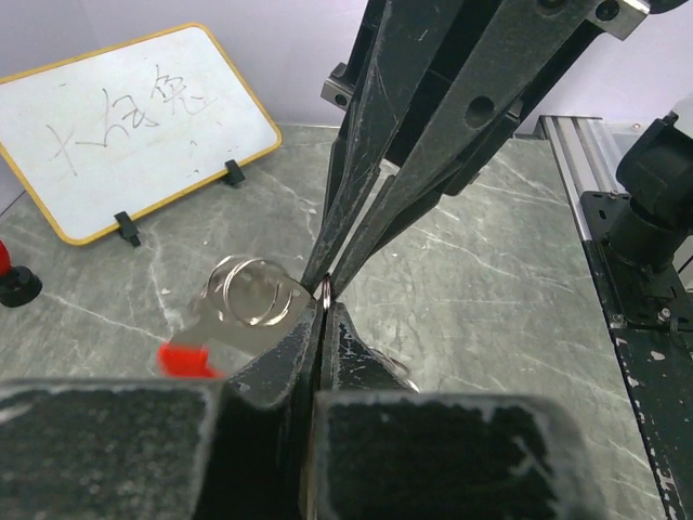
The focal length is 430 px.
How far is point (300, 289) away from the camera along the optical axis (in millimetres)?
151

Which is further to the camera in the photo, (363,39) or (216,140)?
(216,140)

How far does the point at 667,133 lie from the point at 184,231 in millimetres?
502

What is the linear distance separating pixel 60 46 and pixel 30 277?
0.388m

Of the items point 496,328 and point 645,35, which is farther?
point 645,35

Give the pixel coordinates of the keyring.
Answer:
(325,290)

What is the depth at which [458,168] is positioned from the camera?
0.558 ft

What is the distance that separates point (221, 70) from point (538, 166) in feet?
1.498

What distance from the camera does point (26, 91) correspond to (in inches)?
18.95

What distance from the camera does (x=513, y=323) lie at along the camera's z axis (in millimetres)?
413

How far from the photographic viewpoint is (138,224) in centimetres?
52.0

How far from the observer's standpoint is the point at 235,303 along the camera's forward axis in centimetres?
15.9

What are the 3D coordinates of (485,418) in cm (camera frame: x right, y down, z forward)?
(1.1, 1.2, 3.3)

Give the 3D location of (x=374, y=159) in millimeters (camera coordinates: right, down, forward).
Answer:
(9, -33, 136)

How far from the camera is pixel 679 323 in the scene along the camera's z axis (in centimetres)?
40.3

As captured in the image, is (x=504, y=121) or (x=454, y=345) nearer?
(x=504, y=121)

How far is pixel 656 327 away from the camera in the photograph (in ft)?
1.312

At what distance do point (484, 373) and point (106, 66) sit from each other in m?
0.563
